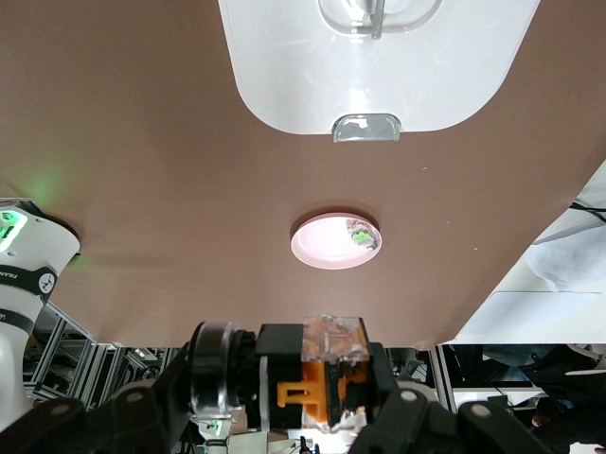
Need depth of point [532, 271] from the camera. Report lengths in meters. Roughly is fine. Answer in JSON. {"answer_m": 0.88}
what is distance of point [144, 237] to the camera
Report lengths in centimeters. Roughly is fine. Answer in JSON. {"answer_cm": 75}
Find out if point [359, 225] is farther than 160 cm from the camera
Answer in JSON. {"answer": false}
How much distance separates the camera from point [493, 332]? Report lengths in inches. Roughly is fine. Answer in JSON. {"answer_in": 47}
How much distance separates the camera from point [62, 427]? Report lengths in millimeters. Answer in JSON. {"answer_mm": 97}
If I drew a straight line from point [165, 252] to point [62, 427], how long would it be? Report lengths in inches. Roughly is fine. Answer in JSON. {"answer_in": 29}
